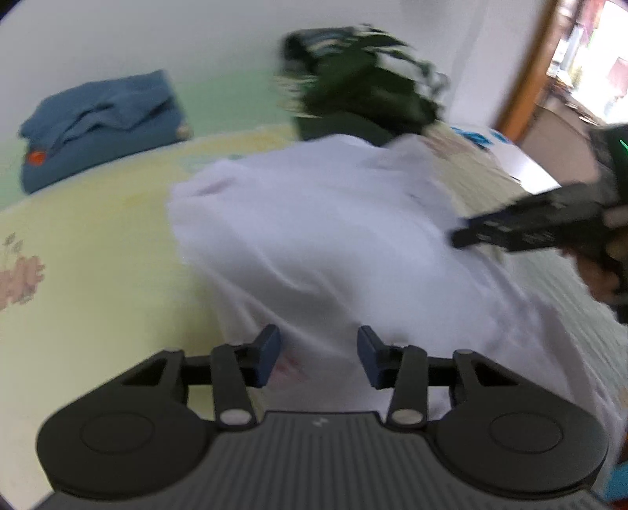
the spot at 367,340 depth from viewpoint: 12.1 cm
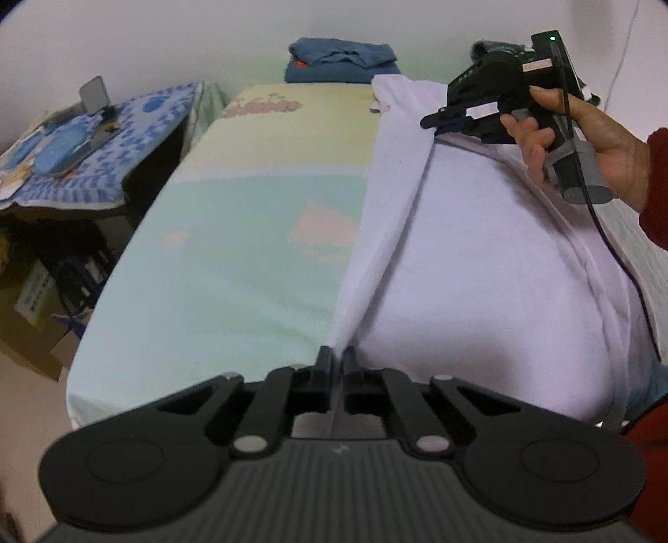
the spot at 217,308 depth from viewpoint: 20.9 cm
